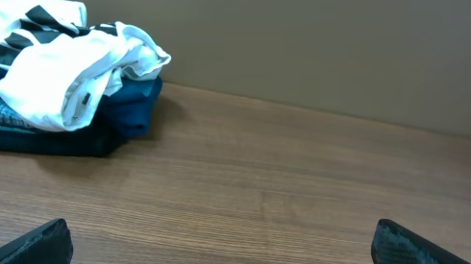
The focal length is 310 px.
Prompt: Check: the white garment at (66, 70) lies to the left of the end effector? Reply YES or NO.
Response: YES

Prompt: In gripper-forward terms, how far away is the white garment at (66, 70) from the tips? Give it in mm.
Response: 250 millimeters.

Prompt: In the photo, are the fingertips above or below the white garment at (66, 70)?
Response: Below.

